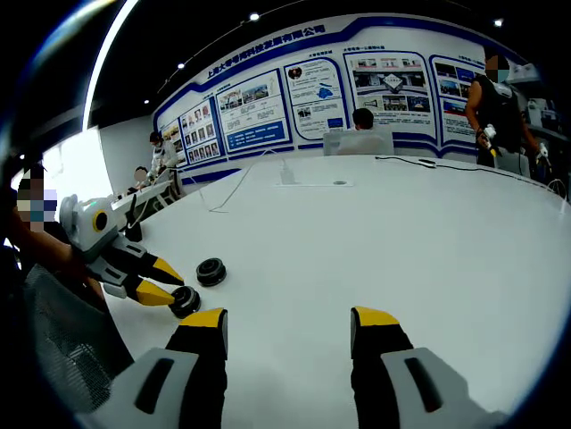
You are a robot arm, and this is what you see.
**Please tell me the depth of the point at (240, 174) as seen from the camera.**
98.8 cm

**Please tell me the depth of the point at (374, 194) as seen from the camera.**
43.2 cm

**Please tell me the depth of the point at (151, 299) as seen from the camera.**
15.8 cm

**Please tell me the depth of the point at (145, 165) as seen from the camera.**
323.5 cm

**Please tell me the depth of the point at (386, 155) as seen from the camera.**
95.4 cm

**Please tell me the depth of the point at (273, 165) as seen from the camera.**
105.4 cm

